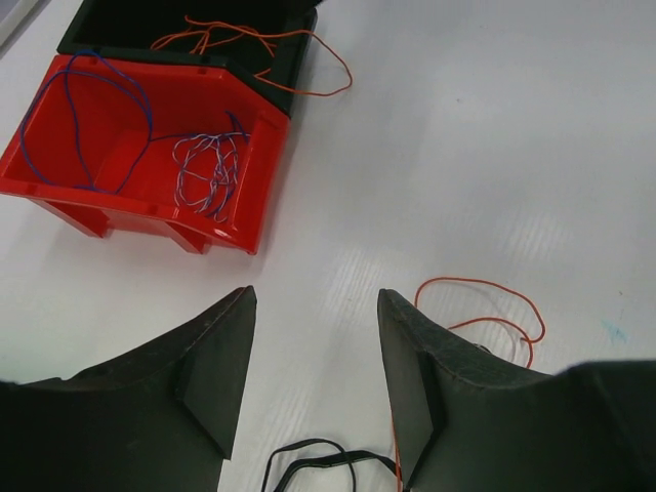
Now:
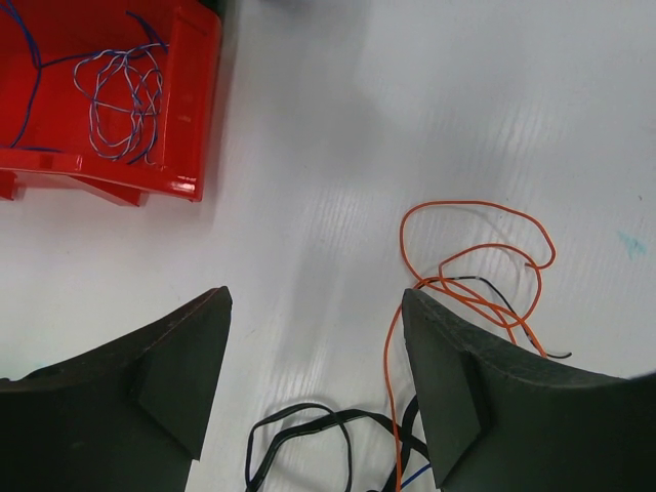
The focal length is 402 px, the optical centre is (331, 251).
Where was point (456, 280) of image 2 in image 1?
hidden
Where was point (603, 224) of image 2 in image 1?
[589, 312]
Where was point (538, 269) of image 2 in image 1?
[531, 342]
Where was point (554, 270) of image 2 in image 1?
[544, 344]
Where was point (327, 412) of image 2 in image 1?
[338, 450]
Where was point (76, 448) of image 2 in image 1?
on the gripper
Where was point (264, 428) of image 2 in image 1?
[282, 456]
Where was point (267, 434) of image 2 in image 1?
[283, 461]
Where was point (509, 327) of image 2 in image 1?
hidden
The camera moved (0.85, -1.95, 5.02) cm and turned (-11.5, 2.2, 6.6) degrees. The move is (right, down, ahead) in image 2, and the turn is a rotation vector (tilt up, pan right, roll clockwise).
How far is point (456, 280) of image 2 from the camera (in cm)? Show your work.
Match in image 1: hidden, so can't triangulate
Depth: about 24.6 cm
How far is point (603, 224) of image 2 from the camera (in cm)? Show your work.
Match in image 1: (589, 312)
Lens distortion: small
Without the rotation = (589, 312) rotated by (11.5, -2.2, -6.6) degrees = (568, 202)
Shift in x = 568 - 603 = -35 px
Pixels from centre = 568 - 331 = 237 px
Depth = (focal length * move right - pixels from centre * move ahead) / shift = (402 * 0.85 - 237 * 5.02) / (-35) = (341.7 - 1189.74) / (-35) = -848.04 / (-35) = 24.2 cm
